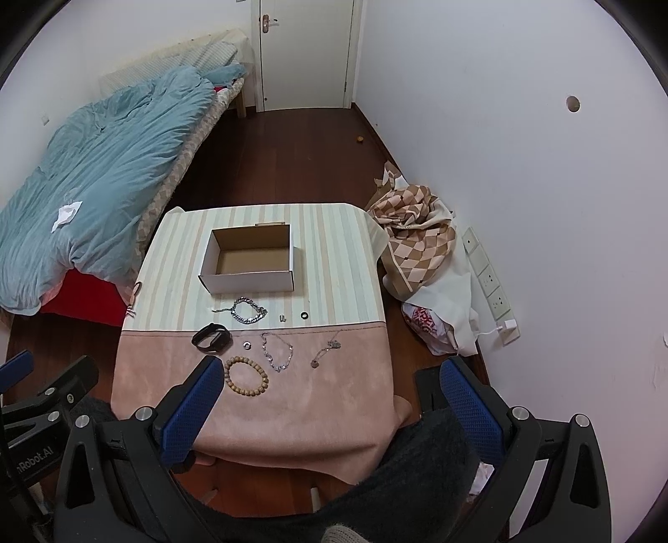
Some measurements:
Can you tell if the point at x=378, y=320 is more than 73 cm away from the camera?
no
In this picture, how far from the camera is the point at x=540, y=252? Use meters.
0.532 m
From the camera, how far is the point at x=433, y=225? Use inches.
35.6 in
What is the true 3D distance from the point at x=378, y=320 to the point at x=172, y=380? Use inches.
16.4 in
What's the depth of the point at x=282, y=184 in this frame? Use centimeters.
140.4 cm
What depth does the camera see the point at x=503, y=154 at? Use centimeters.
59.4 cm
